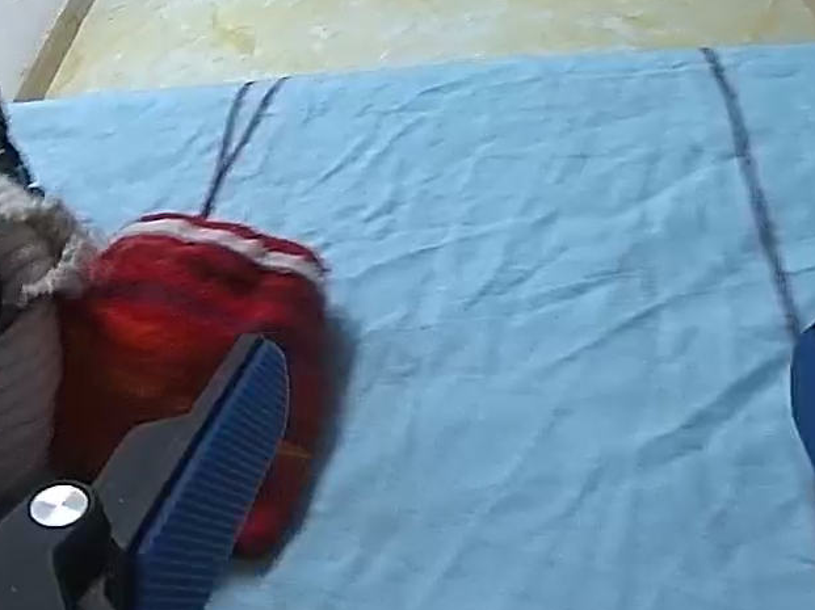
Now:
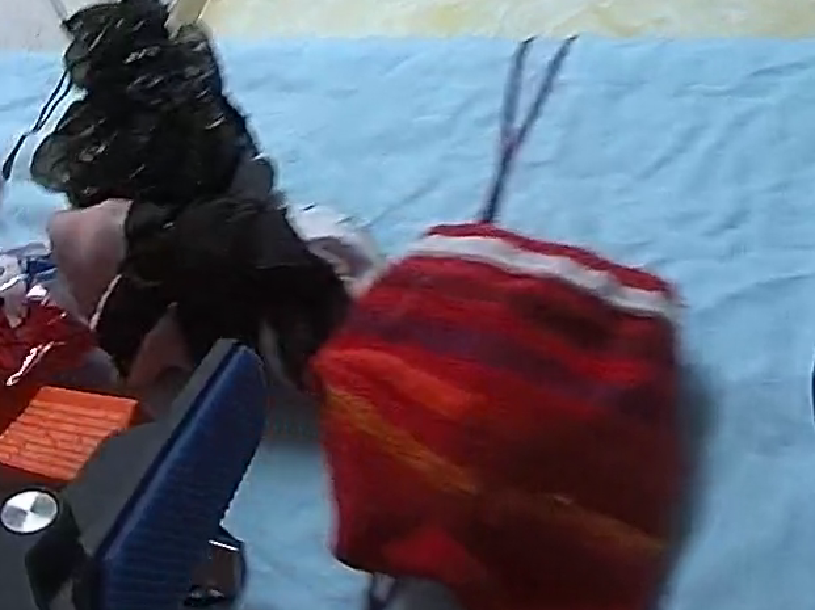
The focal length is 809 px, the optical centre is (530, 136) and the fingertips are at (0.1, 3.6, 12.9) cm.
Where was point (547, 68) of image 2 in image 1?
[259, 103]
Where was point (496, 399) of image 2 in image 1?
[165, 335]
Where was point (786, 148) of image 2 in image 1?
[439, 149]
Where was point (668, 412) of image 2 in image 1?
[312, 352]
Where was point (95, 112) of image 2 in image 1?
out of view
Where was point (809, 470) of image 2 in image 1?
[428, 396]
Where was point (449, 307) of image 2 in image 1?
[136, 268]
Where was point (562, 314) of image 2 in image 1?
[218, 270]
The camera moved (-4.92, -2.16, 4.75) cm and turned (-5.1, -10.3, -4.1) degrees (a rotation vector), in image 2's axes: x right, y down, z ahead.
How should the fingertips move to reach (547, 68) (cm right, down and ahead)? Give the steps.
Match in image 1: (259, 103)
Lens distortion: too large to triangulate
Depth by eye ≈ 24.5 cm
Right of the camera = (x - centre x) × depth / focal length = (547 - 530) × 24.5 / 809 = 0.5 cm
Down from the camera = (y - centre y) × depth / focal length = (68 - 136) × 24.5 / 809 = -2.1 cm
From the fingertips = (right, down, depth) - fingertips = (0.5, -2.1, 24.5) - (0.1, 3.6, 12.9) = (0.4, -5.7, 11.6) cm
Would closing now pinch that exact spot? no
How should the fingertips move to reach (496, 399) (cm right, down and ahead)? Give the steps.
Match in image 1: (165, 335)
Lens distortion: too large to triangulate
Depth by eye ≈ 13.1 cm
Right of the camera = (x - centre x) × depth / focal length = (496 - 530) × 13.1 / 809 = -0.6 cm
Down from the camera = (y - centre y) × depth / focal length = (399 - 136) × 13.1 / 809 = 4.3 cm
From the fingertips = (right, down, depth) - fingertips = (-0.6, 4.3, 13.1) - (0.1, 3.6, 12.9) = (-0.7, 0.7, 0.2) cm
Would closing now pinch that exact spot? yes
